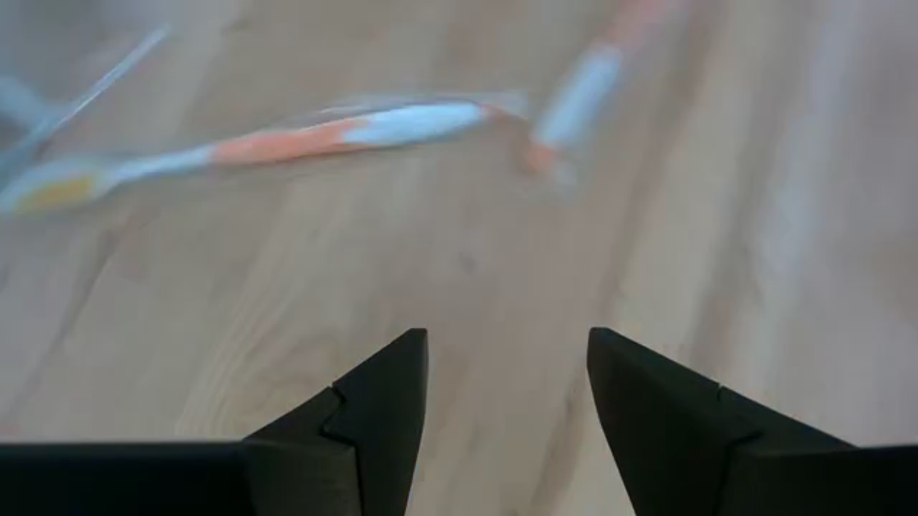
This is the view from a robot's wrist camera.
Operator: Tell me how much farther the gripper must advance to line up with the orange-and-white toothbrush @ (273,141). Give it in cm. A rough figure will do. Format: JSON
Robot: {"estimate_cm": 9}
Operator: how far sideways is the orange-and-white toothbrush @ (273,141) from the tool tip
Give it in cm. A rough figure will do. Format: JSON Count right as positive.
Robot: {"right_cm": -8}
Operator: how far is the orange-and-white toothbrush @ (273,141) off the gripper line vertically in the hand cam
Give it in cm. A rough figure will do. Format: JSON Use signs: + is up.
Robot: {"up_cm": 4}
